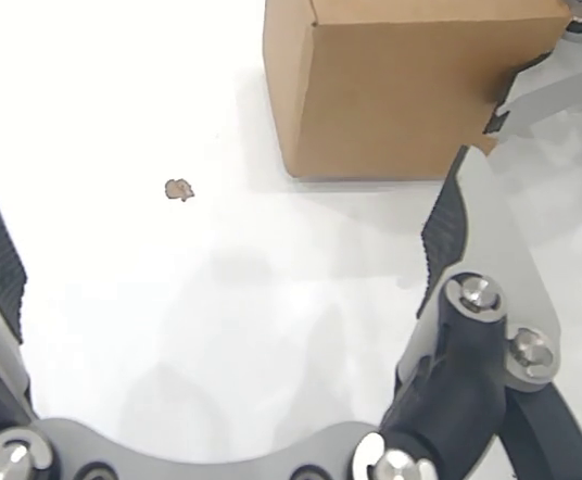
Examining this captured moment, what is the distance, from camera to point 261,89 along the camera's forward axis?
0.26m

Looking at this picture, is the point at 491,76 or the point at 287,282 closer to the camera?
the point at 491,76

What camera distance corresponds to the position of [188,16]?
0.29 metres

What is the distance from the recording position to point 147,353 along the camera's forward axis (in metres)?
0.19

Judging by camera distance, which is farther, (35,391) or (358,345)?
(358,345)

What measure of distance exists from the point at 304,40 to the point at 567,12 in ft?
0.27

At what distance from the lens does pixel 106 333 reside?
0.625 ft

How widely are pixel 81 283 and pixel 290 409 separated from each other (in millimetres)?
88

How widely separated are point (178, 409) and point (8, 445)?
0.12m

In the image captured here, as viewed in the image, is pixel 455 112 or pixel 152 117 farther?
pixel 152 117

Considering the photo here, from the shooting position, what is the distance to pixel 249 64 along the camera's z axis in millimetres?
270

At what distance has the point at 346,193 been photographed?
23.3 centimetres

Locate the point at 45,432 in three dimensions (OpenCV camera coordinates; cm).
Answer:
(-3.0, 2.4, 6.5)

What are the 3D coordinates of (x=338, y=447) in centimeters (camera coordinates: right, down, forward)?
(0.5, 2.4, 7.0)

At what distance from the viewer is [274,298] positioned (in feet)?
0.67

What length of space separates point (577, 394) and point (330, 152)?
0.12 metres

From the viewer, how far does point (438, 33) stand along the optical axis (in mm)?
161

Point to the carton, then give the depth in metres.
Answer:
(395, 39), 0.161 metres
